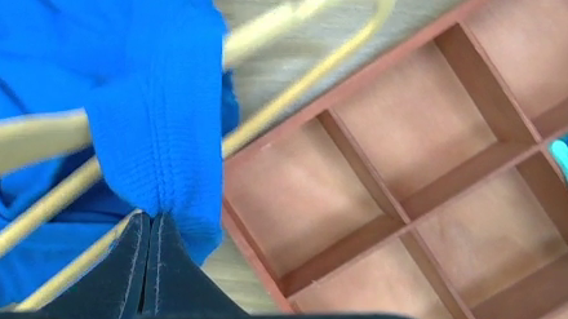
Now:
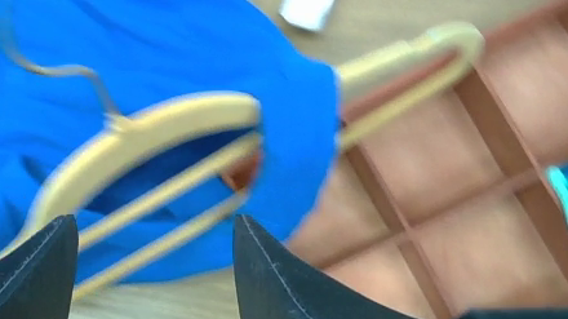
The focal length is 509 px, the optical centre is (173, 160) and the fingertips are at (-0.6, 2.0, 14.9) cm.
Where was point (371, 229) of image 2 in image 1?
[366, 214]
